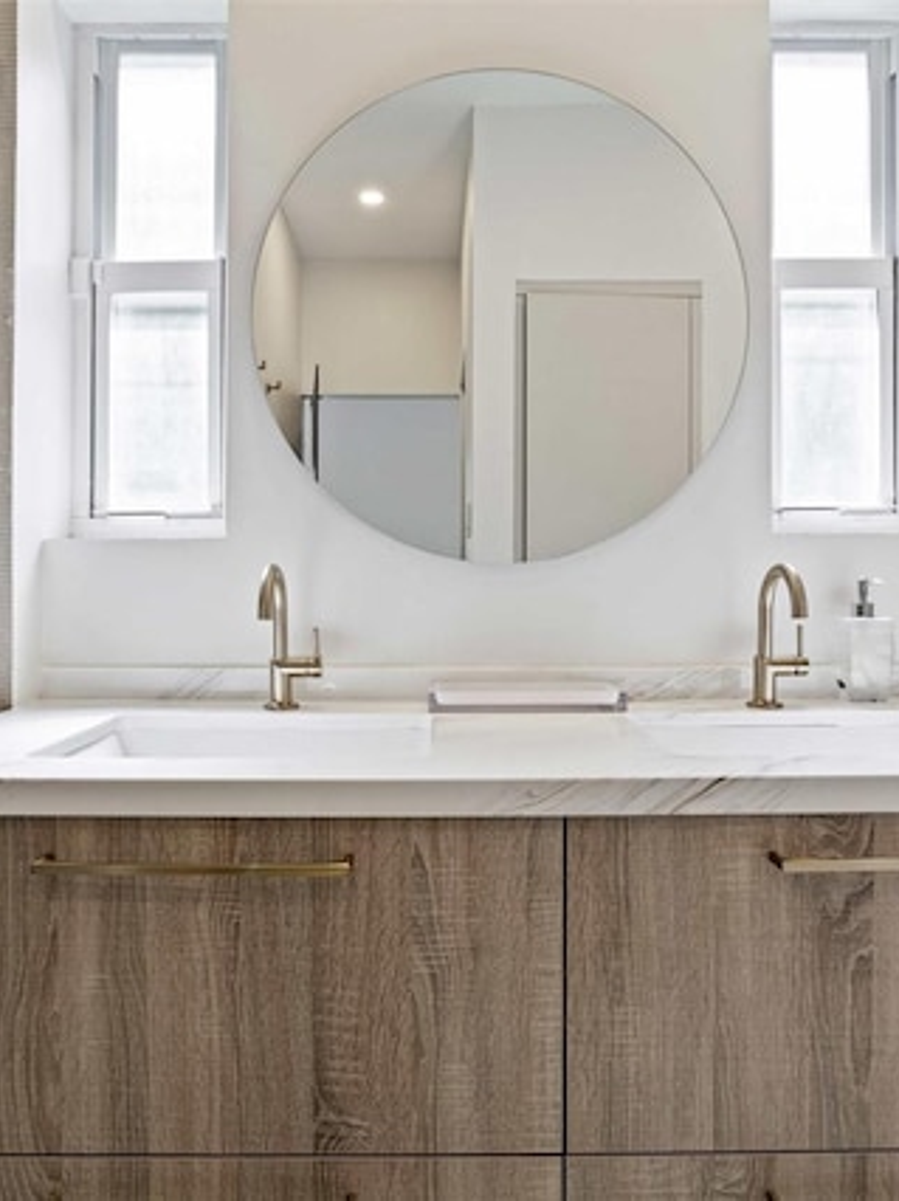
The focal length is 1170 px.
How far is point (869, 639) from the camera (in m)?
1.717
